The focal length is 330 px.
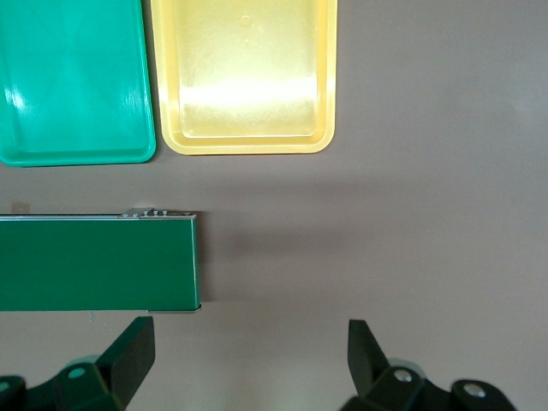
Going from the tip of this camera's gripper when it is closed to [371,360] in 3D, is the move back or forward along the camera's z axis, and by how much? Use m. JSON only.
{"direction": "back", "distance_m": 0.049}

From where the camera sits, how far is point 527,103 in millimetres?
526

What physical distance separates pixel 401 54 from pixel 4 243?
0.67 metres

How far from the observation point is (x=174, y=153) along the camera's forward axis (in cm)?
53.6

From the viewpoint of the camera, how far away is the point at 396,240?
572mm

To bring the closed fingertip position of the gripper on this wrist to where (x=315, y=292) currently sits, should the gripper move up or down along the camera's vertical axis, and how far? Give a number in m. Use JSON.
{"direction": "down", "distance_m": 0.093}

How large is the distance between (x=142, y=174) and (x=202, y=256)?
170 mm

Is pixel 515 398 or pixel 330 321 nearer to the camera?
pixel 330 321

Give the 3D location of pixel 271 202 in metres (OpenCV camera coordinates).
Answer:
(-0.009, -0.007, 0.555)

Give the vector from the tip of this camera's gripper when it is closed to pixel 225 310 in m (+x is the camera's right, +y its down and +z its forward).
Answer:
(-0.080, 0.127, 0.433)

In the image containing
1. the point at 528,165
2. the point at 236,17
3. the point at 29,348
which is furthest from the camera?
the point at 29,348

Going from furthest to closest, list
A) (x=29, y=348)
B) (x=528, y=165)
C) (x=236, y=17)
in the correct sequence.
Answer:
(x=29, y=348)
(x=528, y=165)
(x=236, y=17)

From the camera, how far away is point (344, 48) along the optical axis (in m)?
0.50

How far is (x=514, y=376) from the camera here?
63.4 cm

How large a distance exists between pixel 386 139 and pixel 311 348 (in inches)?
15.69

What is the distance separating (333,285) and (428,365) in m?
0.25

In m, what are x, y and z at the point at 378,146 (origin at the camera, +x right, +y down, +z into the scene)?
(0.167, -0.097, 0.538)

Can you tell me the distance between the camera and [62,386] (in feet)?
0.33

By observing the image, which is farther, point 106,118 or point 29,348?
point 29,348

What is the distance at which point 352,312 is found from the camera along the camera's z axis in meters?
0.60

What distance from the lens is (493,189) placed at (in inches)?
21.88

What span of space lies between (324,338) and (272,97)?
437 mm

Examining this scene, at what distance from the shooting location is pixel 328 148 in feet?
1.76

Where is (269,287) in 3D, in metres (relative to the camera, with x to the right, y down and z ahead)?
(-0.012, 0.143, 0.588)

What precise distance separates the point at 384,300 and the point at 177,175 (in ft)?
1.39

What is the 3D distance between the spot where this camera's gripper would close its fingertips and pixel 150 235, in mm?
379
